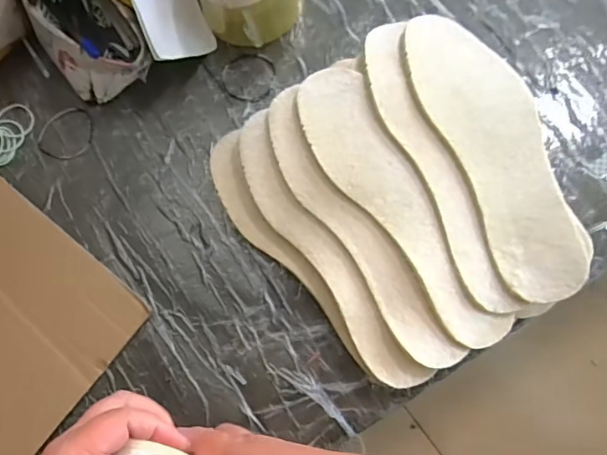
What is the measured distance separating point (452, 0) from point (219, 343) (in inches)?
15.55

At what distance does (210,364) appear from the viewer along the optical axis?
45.6 centimetres

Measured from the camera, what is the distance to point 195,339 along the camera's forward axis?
0.463 m

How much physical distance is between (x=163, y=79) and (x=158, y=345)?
0.913 feet

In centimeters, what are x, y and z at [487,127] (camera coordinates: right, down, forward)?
(15.0, -8.1, 48.8)

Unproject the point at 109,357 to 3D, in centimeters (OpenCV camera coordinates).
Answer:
(-18.9, 12.6, 45.0)

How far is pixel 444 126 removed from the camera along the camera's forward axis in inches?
18.92

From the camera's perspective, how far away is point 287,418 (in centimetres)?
44.0

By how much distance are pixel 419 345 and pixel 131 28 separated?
0.388 meters

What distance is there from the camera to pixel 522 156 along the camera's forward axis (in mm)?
485

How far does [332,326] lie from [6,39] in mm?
452

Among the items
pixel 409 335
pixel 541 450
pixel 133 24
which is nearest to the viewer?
pixel 409 335

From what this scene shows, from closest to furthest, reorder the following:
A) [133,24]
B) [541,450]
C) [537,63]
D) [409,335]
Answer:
[409,335] → [133,24] → [537,63] → [541,450]

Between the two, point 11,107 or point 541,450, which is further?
point 541,450

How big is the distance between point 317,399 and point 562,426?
0.920 m

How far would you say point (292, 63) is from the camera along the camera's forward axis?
53.7 cm

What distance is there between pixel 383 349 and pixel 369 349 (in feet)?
0.040

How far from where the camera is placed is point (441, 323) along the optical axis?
43.1 cm

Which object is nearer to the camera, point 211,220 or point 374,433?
point 211,220

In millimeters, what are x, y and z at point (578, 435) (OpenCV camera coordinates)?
(562, 446, 1137)

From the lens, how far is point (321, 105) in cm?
48.3

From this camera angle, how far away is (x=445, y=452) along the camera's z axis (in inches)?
44.72

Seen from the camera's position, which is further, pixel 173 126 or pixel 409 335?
pixel 173 126
